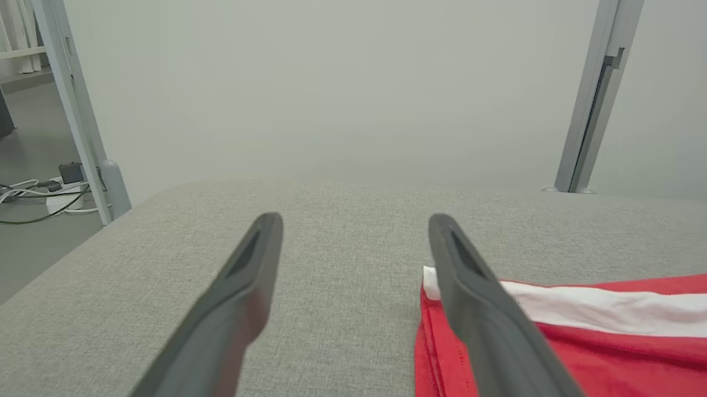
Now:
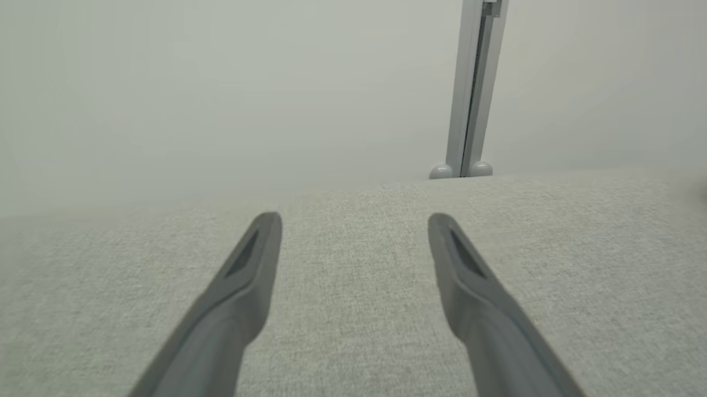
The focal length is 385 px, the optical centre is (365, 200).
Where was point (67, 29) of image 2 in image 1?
[289, 57]
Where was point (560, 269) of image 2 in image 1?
[636, 249]
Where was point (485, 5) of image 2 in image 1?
[606, 58]
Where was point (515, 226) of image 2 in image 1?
[608, 223]
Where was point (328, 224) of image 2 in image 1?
[477, 205]
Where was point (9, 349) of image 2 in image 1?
[315, 237]
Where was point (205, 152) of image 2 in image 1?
[362, 153]
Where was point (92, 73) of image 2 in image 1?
[297, 88]
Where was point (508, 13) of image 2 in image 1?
[626, 67]
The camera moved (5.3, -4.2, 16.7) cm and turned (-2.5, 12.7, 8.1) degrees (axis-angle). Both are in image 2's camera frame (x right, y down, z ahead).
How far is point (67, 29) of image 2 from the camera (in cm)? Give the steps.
Match in image 1: (289, 57)
Lens distortion: too large to triangulate
Depth ≈ 48.7 cm
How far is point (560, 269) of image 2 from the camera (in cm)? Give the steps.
Match in image 1: (636, 249)
Lens distortion: small
Without the rotation = (636, 249) rotated by (2.5, -12.7, -8.1) degrees = (526, 199)
Disparity in y = 199 − 269 = -70 px
Pixels from centre = 199 − 200 = -1 px
Depth = (focal length × move down − pixels from centre × move ahead) ÷ disparity = (385 × (-4.2) − (-1) × 16.7) ÷ (-70) = (-1617 − (-16.7)) ÷ (-70) = -1600.3 ÷ (-70) = 22.9 cm
